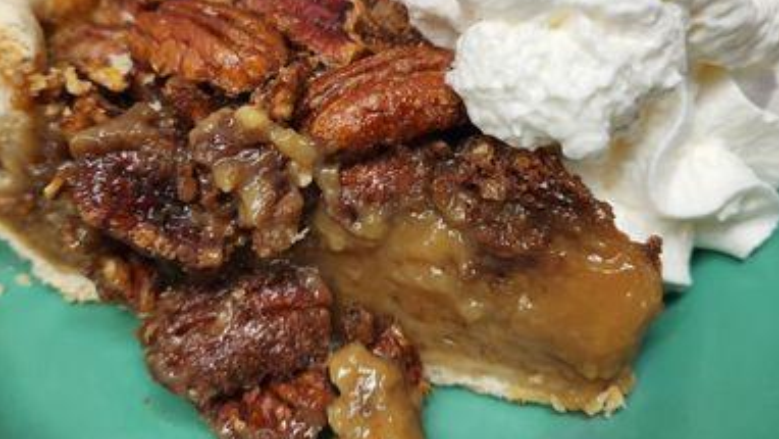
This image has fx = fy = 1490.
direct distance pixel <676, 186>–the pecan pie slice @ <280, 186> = 6.0cm
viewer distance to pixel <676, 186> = 22.6cm
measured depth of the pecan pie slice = 21.9cm
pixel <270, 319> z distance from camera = 22.4cm
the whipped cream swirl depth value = 20.6cm
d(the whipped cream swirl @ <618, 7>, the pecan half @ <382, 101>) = 3.7cm
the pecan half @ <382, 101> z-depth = 21.7cm
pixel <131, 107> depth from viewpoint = 23.1cm
